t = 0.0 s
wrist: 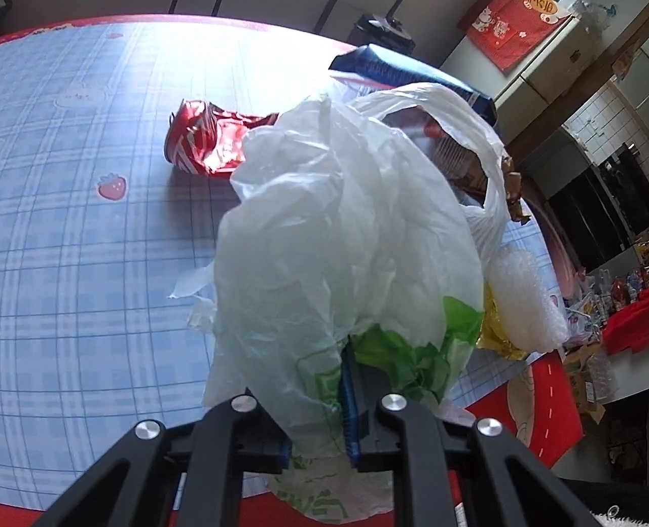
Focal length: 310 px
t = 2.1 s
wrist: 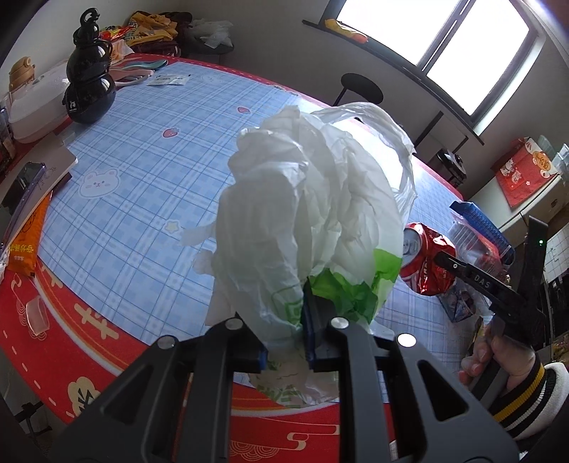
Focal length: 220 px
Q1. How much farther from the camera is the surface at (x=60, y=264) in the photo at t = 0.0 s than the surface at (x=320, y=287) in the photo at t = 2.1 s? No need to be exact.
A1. 62 mm.

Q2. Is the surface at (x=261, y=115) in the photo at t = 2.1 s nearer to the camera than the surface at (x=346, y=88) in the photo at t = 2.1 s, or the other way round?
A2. The surface at (x=261, y=115) in the photo at t = 2.1 s.

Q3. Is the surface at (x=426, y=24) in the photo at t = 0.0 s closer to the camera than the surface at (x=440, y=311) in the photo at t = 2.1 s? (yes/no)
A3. No.

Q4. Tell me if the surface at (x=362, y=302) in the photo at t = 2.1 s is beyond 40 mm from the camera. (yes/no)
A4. Yes.

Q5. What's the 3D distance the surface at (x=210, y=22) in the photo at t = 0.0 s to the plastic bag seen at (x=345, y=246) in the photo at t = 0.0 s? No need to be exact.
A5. 540 mm.

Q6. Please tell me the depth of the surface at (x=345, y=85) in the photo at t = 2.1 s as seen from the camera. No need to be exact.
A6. 962 mm.

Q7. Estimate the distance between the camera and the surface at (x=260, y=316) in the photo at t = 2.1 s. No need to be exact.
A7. 73 mm.

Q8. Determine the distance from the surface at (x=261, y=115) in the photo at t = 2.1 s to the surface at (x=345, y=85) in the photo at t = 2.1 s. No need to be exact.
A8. 865 mm.

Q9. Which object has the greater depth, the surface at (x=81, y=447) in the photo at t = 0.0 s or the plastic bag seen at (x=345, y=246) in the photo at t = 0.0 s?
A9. The surface at (x=81, y=447) in the photo at t = 0.0 s.

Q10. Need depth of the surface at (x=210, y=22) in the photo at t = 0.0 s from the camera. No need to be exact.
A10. 384 mm.

